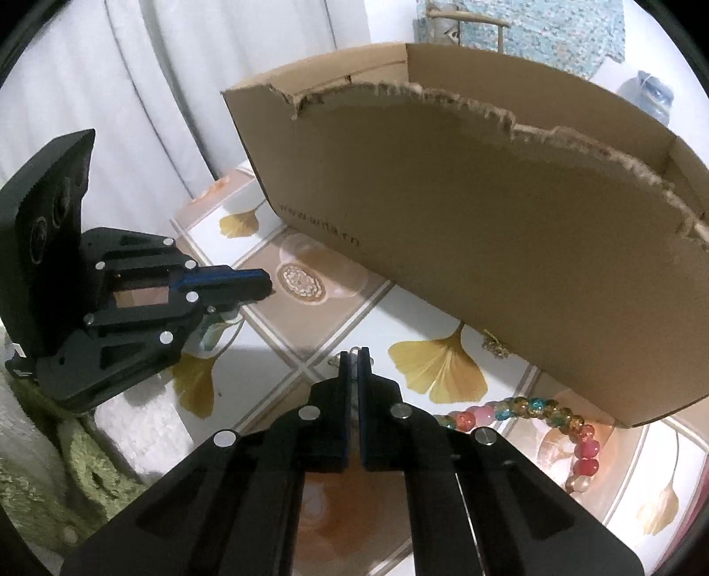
farther one between point (455, 201) and point (461, 279) - Point (461, 279)
farther one between point (560, 252) and point (562, 439) - Point (562, 439)
farther one between point (315, 496) and point (500, 160) - Point (315, 496)
point (448, 419) observed depth - 4 inches
straight-line distance point (461, 279) to point (560, 252) - 2 inches
